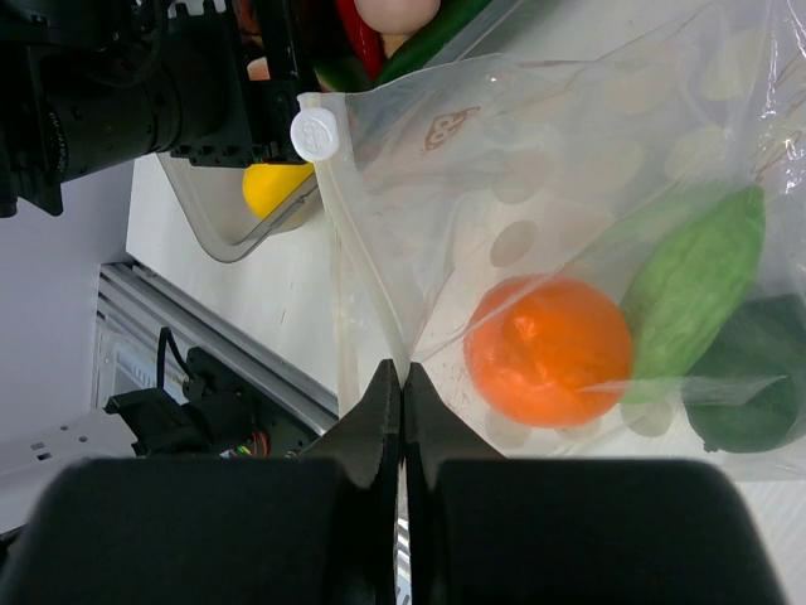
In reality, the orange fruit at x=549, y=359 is 9.1 cm wide.
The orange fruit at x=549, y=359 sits 25.2 cm from the camera.
